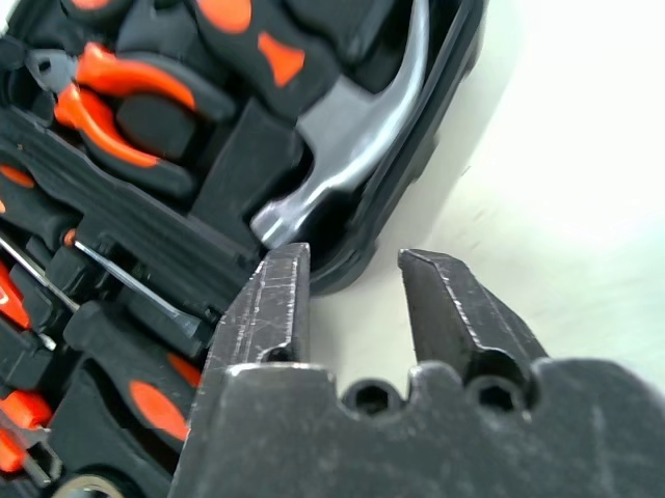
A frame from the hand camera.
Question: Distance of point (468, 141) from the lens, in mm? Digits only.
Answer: 140

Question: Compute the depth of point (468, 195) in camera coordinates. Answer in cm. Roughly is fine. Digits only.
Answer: 14

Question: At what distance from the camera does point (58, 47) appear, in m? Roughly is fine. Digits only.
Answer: 0.21

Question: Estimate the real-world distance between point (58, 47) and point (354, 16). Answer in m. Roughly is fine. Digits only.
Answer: 0.16

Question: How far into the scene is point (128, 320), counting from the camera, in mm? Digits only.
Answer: 179

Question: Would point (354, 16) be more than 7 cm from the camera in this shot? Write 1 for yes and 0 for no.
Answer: 1

